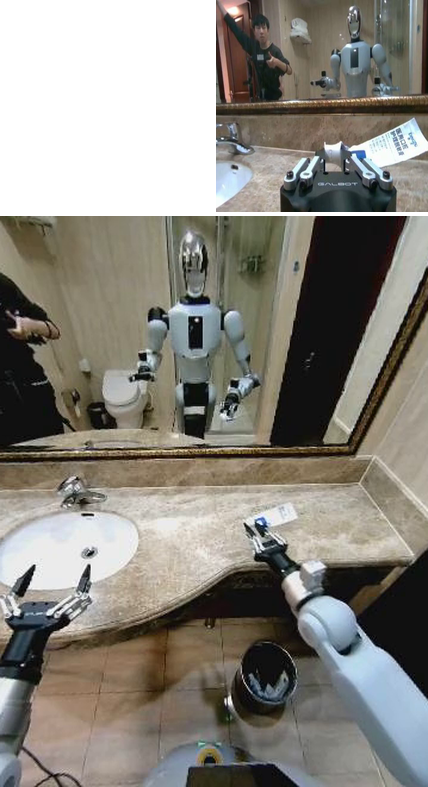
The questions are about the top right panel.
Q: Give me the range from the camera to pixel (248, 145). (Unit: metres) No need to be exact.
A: 0.71
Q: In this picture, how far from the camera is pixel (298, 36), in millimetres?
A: 2637
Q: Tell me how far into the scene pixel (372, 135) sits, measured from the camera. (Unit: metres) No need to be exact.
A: 0.55
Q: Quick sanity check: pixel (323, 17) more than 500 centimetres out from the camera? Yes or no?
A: No
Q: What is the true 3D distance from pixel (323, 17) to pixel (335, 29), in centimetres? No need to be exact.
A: 33
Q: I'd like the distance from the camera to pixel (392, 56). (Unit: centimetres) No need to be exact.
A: 226
